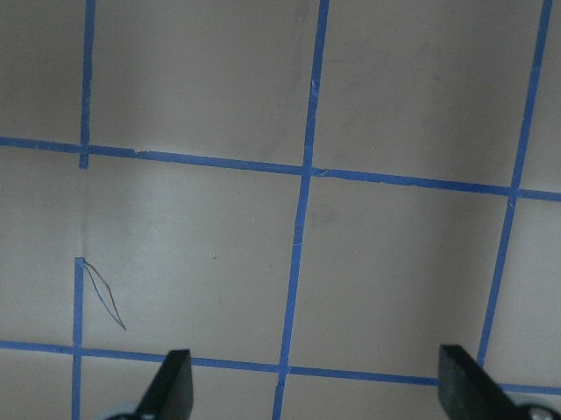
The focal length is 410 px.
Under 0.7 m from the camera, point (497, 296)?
yep
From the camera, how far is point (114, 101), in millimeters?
441 mm
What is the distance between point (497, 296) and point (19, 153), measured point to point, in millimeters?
570 mm
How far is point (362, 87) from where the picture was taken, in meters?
0.444 m
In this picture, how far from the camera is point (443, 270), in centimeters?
47.7 cm
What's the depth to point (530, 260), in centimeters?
47.7 cm
